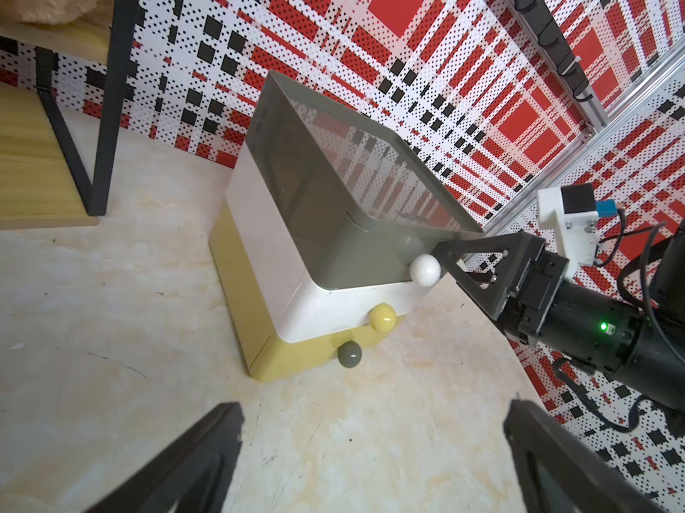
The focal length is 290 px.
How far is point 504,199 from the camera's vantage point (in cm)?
76.4

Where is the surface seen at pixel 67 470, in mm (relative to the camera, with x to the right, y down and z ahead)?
(-184, 136, 219)

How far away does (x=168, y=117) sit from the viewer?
484 millimetres

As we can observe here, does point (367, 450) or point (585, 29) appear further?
point (585, 29)

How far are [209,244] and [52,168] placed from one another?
0.533ft

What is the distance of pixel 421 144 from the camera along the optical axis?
60.2 centimetres

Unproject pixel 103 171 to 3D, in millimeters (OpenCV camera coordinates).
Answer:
(-220, -75, 295)

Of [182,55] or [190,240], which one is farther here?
[182,55]

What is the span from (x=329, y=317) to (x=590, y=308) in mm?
211

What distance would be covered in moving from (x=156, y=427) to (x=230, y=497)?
81 millimetres

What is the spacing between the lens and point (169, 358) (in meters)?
0.29

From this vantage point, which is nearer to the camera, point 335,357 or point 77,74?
point 335,357

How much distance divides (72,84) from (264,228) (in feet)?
1.25

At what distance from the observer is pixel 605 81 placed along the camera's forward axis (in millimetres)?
547

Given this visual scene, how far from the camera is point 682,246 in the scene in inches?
6.57

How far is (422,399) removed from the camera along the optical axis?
0.42 metres

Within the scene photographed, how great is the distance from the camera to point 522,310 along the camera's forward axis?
0.734 ft

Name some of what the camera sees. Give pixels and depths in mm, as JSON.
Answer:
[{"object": "white knob", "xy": [424, 269], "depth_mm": 253}, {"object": "drawer", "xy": [297, 213], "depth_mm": 242}]
